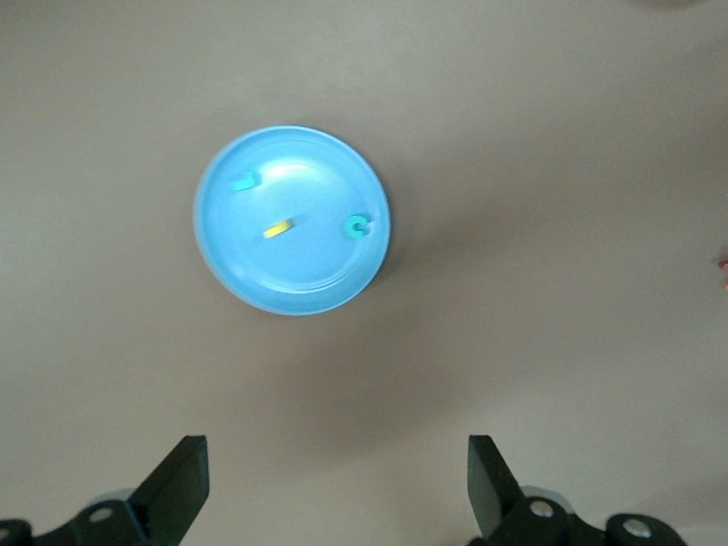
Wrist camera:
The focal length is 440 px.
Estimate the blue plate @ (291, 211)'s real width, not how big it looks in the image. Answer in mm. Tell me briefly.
198 mm
